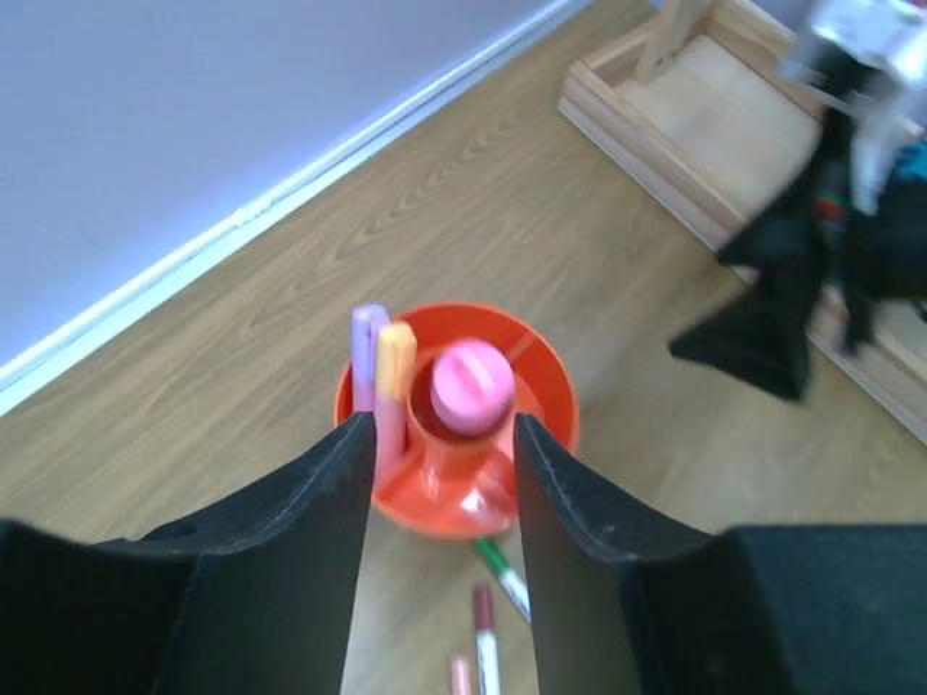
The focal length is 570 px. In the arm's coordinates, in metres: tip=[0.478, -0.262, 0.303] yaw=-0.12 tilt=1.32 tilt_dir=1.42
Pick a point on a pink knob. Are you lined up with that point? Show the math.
Pink knob: pixel (471, 377)
Going straight down, the gripper lands at: (428, 532)
Offset right in the image ≈ 0.019 m
Offset up in the image ≈ 0.068 m
Image right, in the arm's axes = (cos(yaw), sin(yaw)) = (cos(-0.12), sin(-0.12)) = (0.993, -0.120)
Image up, in the arm's axes = (-sin(yaw), cos(yaw)) = (0.120, 0.993)
Move = offset right × image right + offset up × image up = 0.019 × (0.993, -0.120) + 0.068 × (0.120, 0.993) = (0.027, 0.065) m
Target = tip + move = (0.478, -0.262) + (0.027, 0.065) = (0.505, -0.197) m
Distance to move = √(0.027² + 0.065²) = 0.070 m
Lined up (within 0.02 m)? 0.070 ≥ 0.02, so no
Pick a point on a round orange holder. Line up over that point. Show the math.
Round orange holder: pixel (452, 485)
Going straight down, the gripper lands at: (428, 532)
Offset right in the image ≈ 0.014 m
Offset up in the image ≈ 0.032 m
Image right, in the arm's axes = (cos(yaw), sin(yaw)) = (cos(-0.12), sin(-0.12)) = (0.993, -0.120)
Image up, in the arm's axes = (-sin(yaw), cos(yaw)) = (0.120, 0.993)
Move = offset right × image right + offset up × image up = 0.014 × (0.993, -0.120) + 0.032 × (0.120, 0.993) = (0.018, 0.030) m
Target = tip + move = (0.478, -0.262) + (0.018, 0.030) = (0.496, -0.232) m
Distance to move = √(0.018² + 0.030²) = 0.035 m
Lined up already (within 0.02 m)? 0.035 ≥ 0.02, so no
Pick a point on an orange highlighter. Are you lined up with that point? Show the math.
Orange highlighter: pixel (397, 343)
Going straight down, the gripper lands at: (428, 532)
Offset right in the image ≈ -0.021 m
Offset up in the image ≈ 0.096 m
Image right, in the arm's axes = (cos(yaw), sin(yaw)) = (cos(-0.12), sin(-0.12)) = (0.993, -0.120)
Image up, in the arm's axes = (-sin(yaw), cos(yaw)) = (0.120, 0.993)
Move = offset right × image right + offset up × image up = -0.021 × (0.993, -0.120) + 0.096 × (0.120, 0.993) = (-0.009, 0.098) m
Target = tip + move = (0.478, -0.262) + (-0.009, 0.098) = (0.469, -0.164) m
Distance to move = √((-0.009)² + 0.098²) = 0.098 m
Lined up (within 0.02 m)? 0.098 ≥ 0.02, so no
